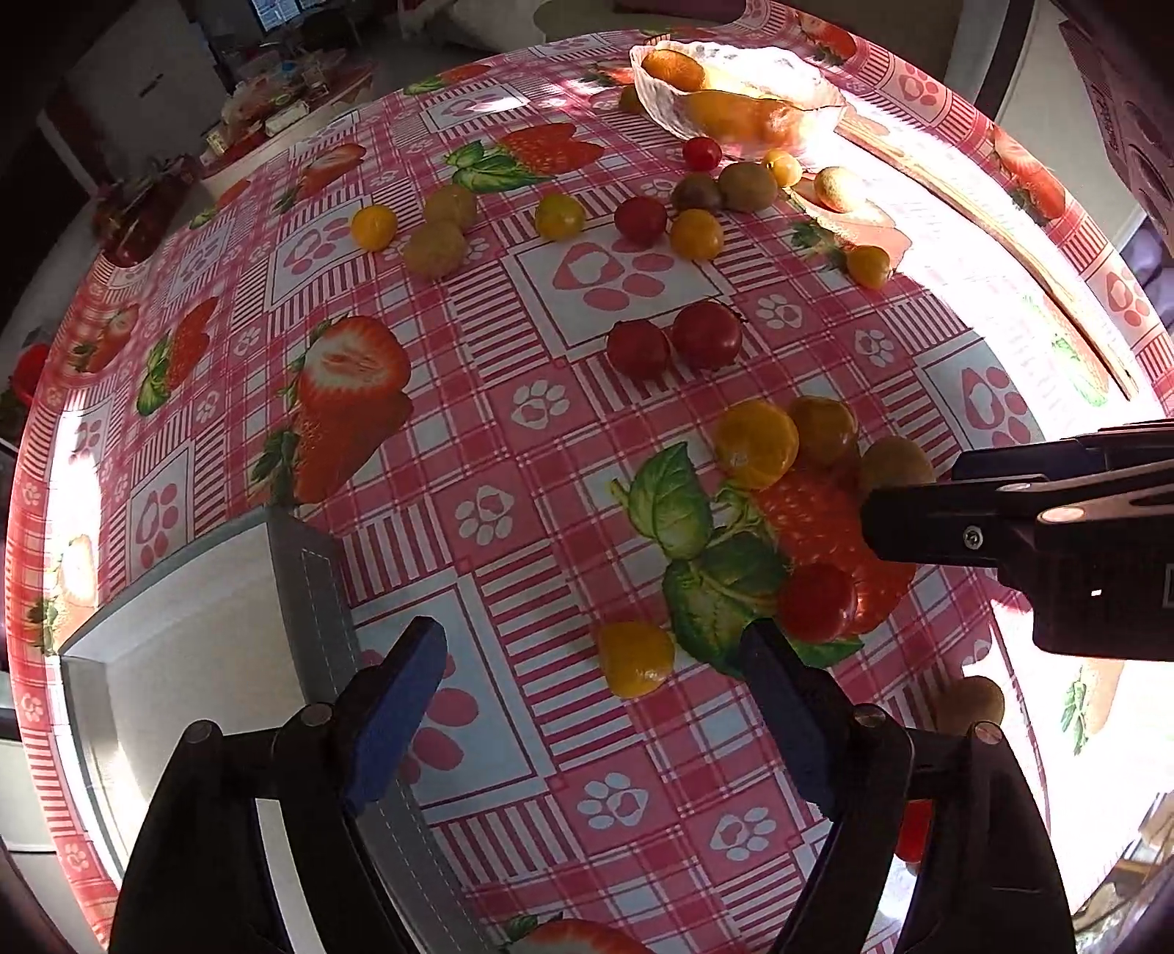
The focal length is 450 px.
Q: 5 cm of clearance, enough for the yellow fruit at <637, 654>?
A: yes
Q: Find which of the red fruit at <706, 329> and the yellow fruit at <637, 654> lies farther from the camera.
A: the red fruit
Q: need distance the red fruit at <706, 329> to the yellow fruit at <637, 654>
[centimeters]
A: around 9.7 cm
